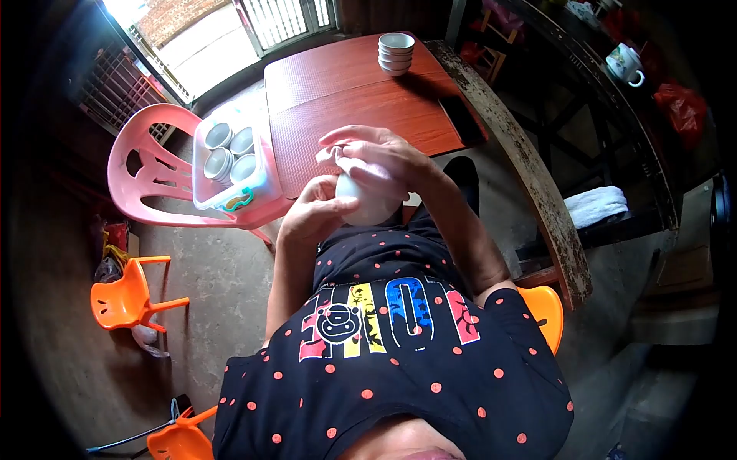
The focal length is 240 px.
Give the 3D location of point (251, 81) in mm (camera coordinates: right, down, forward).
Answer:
(-903, -1138, 1397)

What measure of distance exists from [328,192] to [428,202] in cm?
13.5

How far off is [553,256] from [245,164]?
944 mm

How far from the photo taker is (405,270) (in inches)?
13.97

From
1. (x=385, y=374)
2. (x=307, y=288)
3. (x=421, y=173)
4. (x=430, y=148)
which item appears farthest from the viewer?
(x=430, y=148)

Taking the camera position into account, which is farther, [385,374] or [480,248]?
[480,248]

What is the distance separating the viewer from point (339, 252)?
0.472 metres

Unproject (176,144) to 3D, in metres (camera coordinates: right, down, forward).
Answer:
(-1.375, -0.605, 1.185)

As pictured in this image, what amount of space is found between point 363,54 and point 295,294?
79.0 centimetres

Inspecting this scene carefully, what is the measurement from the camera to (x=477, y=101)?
63.8 cm

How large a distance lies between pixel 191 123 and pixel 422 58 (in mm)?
806

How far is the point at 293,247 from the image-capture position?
0.316 m

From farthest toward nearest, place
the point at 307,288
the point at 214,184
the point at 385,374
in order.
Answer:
the point at 214,184 > the point at 307,288 > the point at 385,374

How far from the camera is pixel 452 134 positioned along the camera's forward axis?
578 millimetres

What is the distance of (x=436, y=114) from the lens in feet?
1.935

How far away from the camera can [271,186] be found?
24.02 inches

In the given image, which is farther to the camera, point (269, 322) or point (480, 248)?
point (269, 322)

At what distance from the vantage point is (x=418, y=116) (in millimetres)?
589

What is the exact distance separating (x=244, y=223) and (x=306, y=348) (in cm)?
59.7

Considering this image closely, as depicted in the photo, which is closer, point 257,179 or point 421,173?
point 421,173

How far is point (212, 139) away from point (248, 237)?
644 mm

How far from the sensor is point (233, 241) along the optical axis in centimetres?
112.2

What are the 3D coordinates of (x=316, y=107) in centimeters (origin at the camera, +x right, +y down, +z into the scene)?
(-15.1, -35.1, 60.8)
